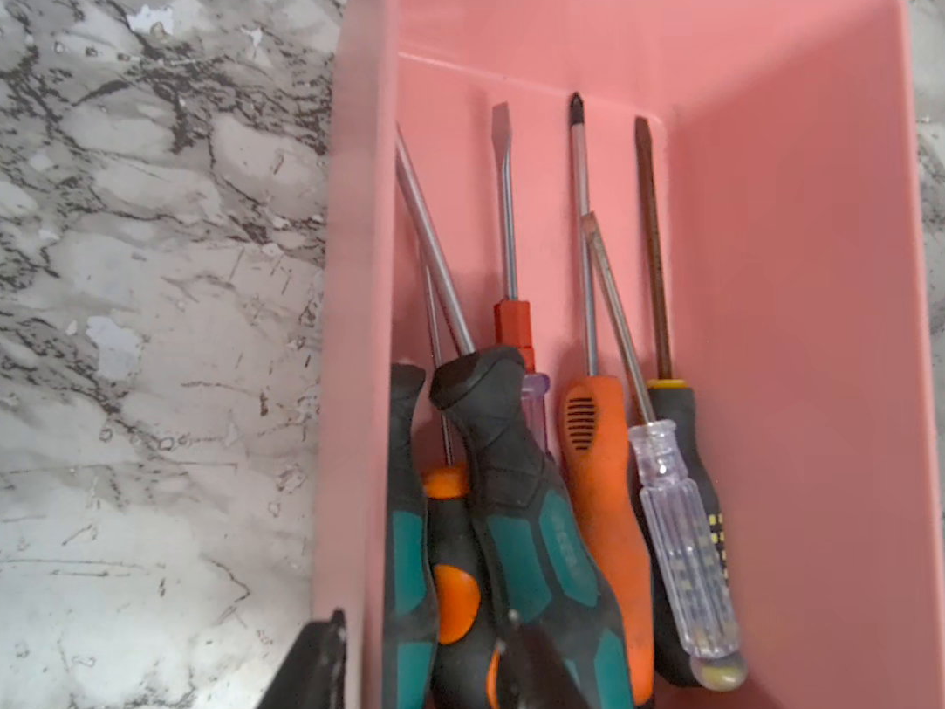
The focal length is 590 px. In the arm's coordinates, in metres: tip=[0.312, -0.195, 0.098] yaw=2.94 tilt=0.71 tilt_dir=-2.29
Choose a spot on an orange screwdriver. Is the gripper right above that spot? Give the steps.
Orange screwdriver: at (596, 411)
Spot straight below the gripper: (306, 539)
Offset right in the image ≈ 0.085 m
Offset up in the image ≈ 0.035 m
Image right, in the arm's axes = (cos(yaw), sin(yaw)) = (cos(2.94), sin(2.94)) = (-0.980, 0.200)
Image up, in the arm's axes = (-sin(yaw), cos(yaw)) = (-0.200, -0.980)
Move = offset right × image right + offset up × image up = 0.085 × (-0.980, 0.200) + 0.035 × (-0.200, -0.980) = (-0.090, -0.017) m
New position = tip + move = (0.312, -0.195) + (-0.090, -0.017) = (0.222, -0.212) m
Length of the move = √((-0.090)² + (-0.017)²) = 0.092 m
Lined up (within 0.02 m)? 0.092 ≥ 0.02, so no
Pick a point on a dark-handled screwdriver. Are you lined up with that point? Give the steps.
Dark-handled screwdriver: at (409, 589)
Spot straight below the gripper: (306, 539)
Offset right in the image ≈ 0.019 m
Offset up in the image ≈ -0.006 m
Image right, in the arm's axes = (cos(yaw), sin(yaw)) = (cos(2.94), sin(2.94)) = (-0.980, 0.200)
Image up, in the arm's axes = (-sin(yaw), cos(yaw)) = (-0.200, -0.980)
Move = offset right × image right + offset up × image up = 0.019 × (-0.980, 0.200) + (-0.006) × (-0.200, -0.980) = (-0.017, 0.010) m
New position = tip + move = (0.312, -0.195) + (-0.017, 0.010) = (0.295, -0.185) m
Length of the move = √((-0.017)² + 0.010²) = 0.01972 m
Lined up (within 0.02 m)? 0.01972 < 0.02, so yes
